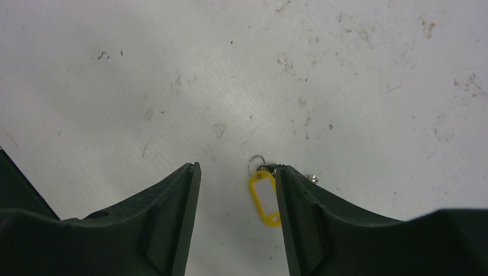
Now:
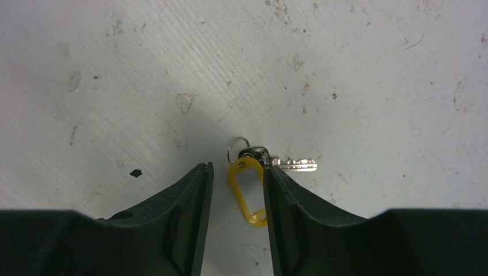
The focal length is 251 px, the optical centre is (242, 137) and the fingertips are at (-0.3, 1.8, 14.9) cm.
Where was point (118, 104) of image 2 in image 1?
[175, 130]
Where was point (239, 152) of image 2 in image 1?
[257, 166]
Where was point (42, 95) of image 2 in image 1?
[128, 123]
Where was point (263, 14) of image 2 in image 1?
[275, 70]
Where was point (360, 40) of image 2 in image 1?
[350, 85]
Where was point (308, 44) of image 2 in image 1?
[309, 89]
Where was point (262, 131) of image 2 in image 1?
[274, 152]
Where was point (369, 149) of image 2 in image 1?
[362, 169]
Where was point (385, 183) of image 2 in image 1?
[378, 198]
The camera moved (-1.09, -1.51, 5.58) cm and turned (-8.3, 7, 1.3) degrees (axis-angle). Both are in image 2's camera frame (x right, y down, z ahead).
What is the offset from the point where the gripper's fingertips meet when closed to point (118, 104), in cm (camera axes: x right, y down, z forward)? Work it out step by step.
In image 1: (175, 130)
Lens distortion: small
Corrected for the turn = (175, 130) rotated by (8.3, -7, -1.3) degrees = (139, 94)
Disparity in x = 139 - 118 = 21 px
Pixels from centre = 139 - 242 = -103 px
Depth = (focal length * move right - pixels from centre * move ahead) / disparity = (251 * (-1.09) - (-103) * 5.58) / 21 = (-273.59 - (-574.74)) / 21 = 301.15 / 21 = 14.3 cm
Right of the camera = (x - centre x) * depth / focal length = (118 - 242) * 14.3 / 251 = -7.1 cm
Down from the camera = (y - centre y) * depth / focal length = (104 - 137) * 14.3 / 251 = -1.9 cm
From the fingertips = (right, down, depth) - fingertips = (-7.1, -1.9, 14.3) - (-0.3, 1.8, 14.9) = (-6.8, -3.7, -0.6) cm
Between the fingers? no
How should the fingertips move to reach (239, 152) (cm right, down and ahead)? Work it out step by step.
In image 1: (257, 166)
Lens distortion: small
Corrected for the turn = (257, 166) rotated by (8.3, -7, -1.3) degrees = (226, 129)
Disparity in y = 129 - 152 = -23 px
Pixels from centre = 129 - 137 = -8 px
Depth = (focal length * move down - pixels from centre * move ahead) / disparity = (251 * (-1.51) - (-8) * 5.58) / (-23) = (-379.01 - (-44.64)) / (-23) = -334.37 / (-23) = 14.5 cm
Right of the camera = (x - centre x) * depth / focal length = (239 - 242) * 14.5 / 251 = -0.2 cm
Down from the camera = (y - centre y) * depth / focal length = (152 - 137) * 14.5 / 251 = 0.9 cm
From the fingertips = (right, down, depth) - fingertips = (-0.2, 0.9, 14.5) - (-0.3, 1.8, 14.9) = (0.1, -0.9, -0.4) cm
Between the fingers? yes
